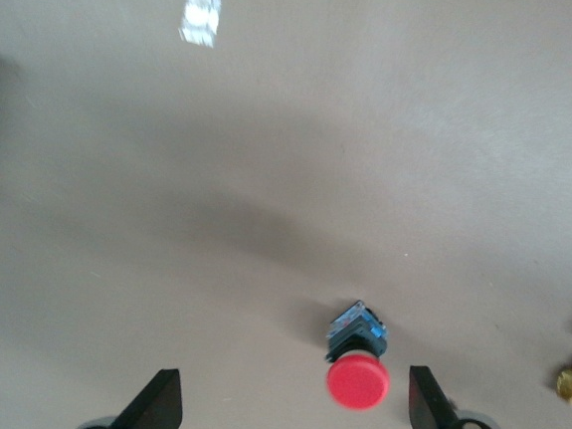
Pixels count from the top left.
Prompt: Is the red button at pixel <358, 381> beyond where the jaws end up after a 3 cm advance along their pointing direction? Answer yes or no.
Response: yes

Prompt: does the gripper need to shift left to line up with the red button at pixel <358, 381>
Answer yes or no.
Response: no

